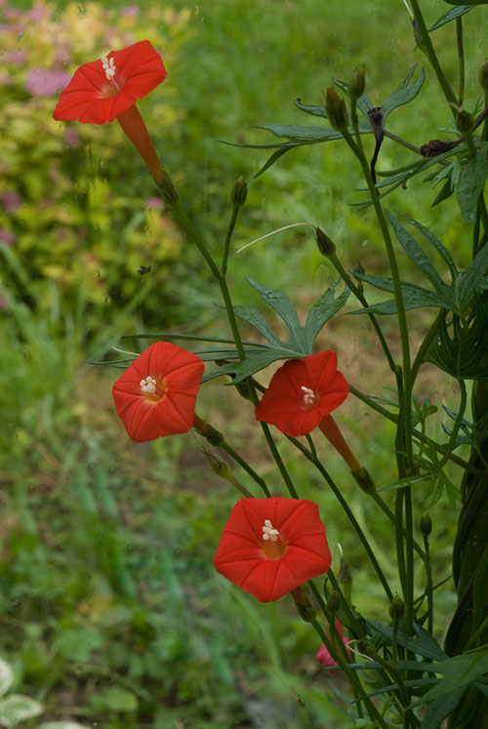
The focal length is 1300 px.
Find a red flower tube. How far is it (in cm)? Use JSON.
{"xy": [116, 94], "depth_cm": 31.6}
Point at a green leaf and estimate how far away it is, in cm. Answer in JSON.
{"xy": [274, 344], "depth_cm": 32.3}
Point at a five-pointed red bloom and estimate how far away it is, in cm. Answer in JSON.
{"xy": [272, 546], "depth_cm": 31.2}
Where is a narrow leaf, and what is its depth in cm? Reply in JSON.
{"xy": [403, 92], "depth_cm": 30.3}
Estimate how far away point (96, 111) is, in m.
0.310
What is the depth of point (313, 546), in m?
0.302
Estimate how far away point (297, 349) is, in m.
0.324
